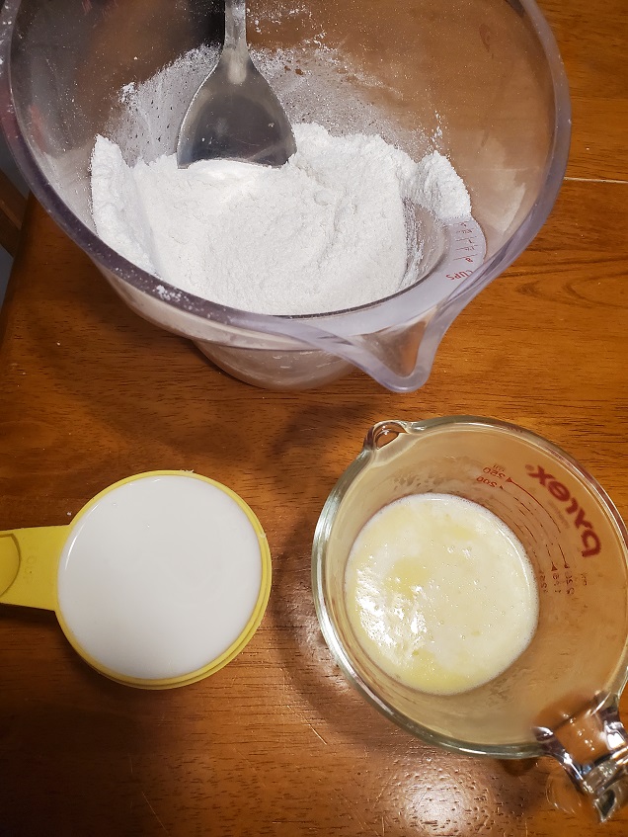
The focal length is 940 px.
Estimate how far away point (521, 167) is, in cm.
33.8
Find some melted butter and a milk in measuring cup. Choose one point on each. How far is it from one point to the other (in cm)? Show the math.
Melted butter: pixel (439, 593), depth ≈ 34.1 cm
Milk in measuring cup: pixel (159, 576), depth ≈ 34.5 cm
Offset in the image plane ≈ 10.2 cm
Depth offset = 34.5 - 34.1 = 0.4 cm
Distance = √(offset in the image plane² + depth offset²) = √(10.2² + 0.4²) = 10.2 cm
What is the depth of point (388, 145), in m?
0.389
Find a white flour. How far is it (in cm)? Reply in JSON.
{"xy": [275, 221], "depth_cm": 37.3}
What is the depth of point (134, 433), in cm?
37.3
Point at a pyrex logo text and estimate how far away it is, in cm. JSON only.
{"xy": [570, 509], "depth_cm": 33.9}
